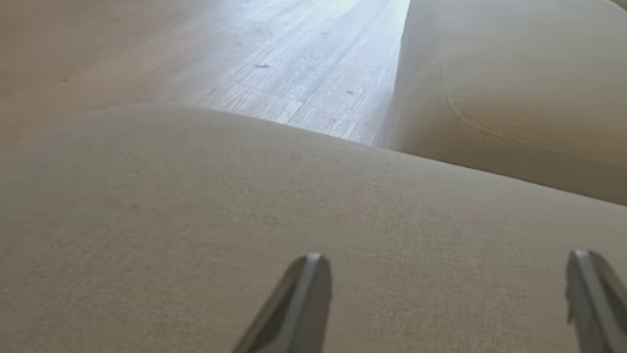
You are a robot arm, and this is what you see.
Q: Determine whether point (47,191) is positioned farther from the camera than point (181,86).
A: No
Q: For my depth test, please say which of point (561,49) and point (41,305) is the farther object.
A: Point (561,49)
Q: How much farther from the camera is point (148,221) than point (244,299)? [centimetres] Round it.
A: 5 cm
Q: 20 cm — is point (228,215) closer than that to the camera?
A: No
Q: How far does point (228,215) sit from point (181,86)? [centimetres] Round it.
A: 101 cm
